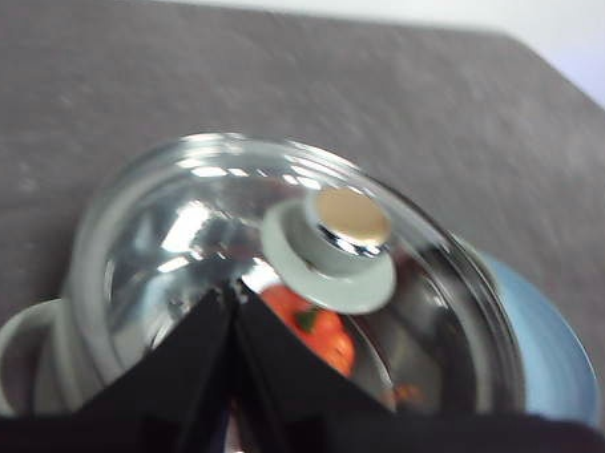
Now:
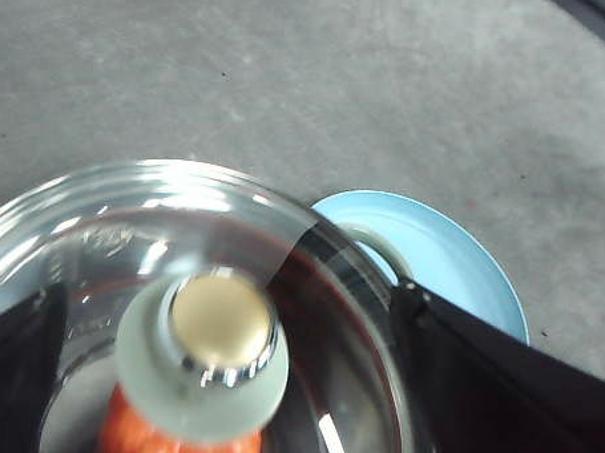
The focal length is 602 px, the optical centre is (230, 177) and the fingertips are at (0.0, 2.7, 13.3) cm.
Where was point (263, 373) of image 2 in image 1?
[375, 271]
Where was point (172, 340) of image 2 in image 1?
[315, 219]
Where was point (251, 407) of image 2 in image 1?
[363, 291]
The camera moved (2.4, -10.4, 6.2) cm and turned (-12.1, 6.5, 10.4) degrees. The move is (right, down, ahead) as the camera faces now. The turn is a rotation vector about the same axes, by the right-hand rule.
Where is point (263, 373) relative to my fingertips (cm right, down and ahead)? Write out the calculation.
Match in image 1: (375, 271)
Lens distortion: small
With the camera's turn undone = (375, 271) rotated by (12.1, -6.5, -10.4) degrees = (307, 122)
Disparity in y = 122 − 373 = -251 px
Pixels from centre = 122 − 177 = -55 px
Depth = (focal length × move down − pixels from centre × move ahead) ÷ disparity = (602 × (-10.4) − (-55) × 6.2) ÷ (-251) = (-6260.8 − (-341)) ÷ (-251) = -5919.8 ÷ (-251) = 23.6 cm
Right of the camera = (x − centre x) × depth ÷ focal length = (263 − 230) × 23.6 ÷ 602 = 1.3 cm
Down from the camera = (y − centre y) × depth ÷ focal length = (373 − 177) × 23.6 ÷ 602 = 7.7 cm
Offset = (right, down, depth) − fingertips = (1.3, 7.7, 23.6) − (0.0, 2.7, 13.3) = (1.3, 5.0, 10.3) cm
Would closing now pinch that exact spot? no
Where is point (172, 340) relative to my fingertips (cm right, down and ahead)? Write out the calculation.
Match in image 1: (315, 219)
Lens distortion: small
With the camera's turn undone = (315, 219) rotated by (12.1, -6.5, -10.4) degrees = (241, 82)
Disparity in y = 82 − 340 = -258 px
Pixels from centre = 82 − 177 = -95 px
Depth = (focal length × move down − pixels from centre × move ahead) ÷ disparity = (602 × (-10.4) − (-95) × 6.2) ÷ (-258) = (-6260.8 − (-589)) ÷ (-258) = -5671.8 ÷ (-258) = 22.0 cm
Right of the camera = (x − centre x) × depth ÷ focal length = (172 − 230) × 22.0 ÷ 602 = -2.1 cm
Down from the camera = (y − centre y) × depth ÷ focal length = (340 − 177) × 22.0 ÷ 602 = 6.0 cm
Offset = (right, down, depth) − fingertips = (-2.1, 6.0, 22.0) − (0.0, 2.7, 13.3) = (-2.1, 3.3, 8.7) cm
Would closing now pinch that exact spot? no
